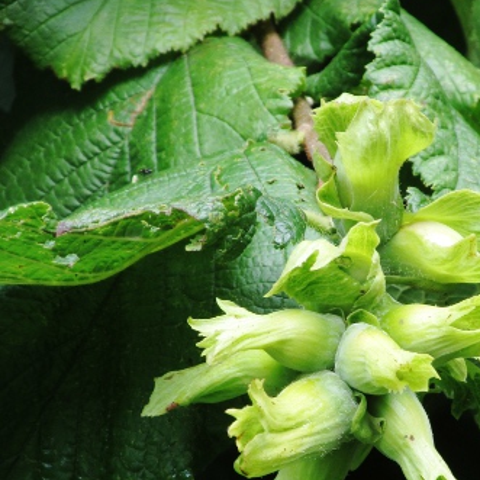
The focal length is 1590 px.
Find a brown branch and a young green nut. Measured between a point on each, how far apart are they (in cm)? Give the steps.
Brown branch: pixel (302, 102), depth ≈ 37.6 cm
Young green nut: pixel (463, 238), depth ≈ 30.2 cm
Offset across the image ≈ 4.9 cm
Depth offset = 37.6 - 30.2 = 7.4 cm
Straight-line distance = √(offset across the image² + depth offset²) = √(4.9² + 7.4²) = 8.9 cm
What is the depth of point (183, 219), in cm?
31.3
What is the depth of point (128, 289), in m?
0.35
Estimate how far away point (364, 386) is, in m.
0.29
